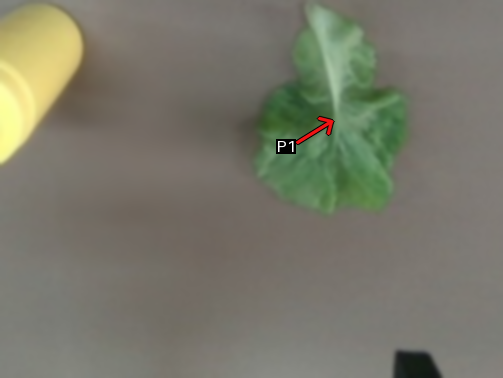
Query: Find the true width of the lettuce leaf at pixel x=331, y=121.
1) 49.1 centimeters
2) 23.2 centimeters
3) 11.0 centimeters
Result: 3) 11.0 centimeters
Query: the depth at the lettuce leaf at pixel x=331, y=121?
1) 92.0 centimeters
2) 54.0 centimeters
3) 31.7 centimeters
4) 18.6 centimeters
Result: 2) 54.0 centimeters
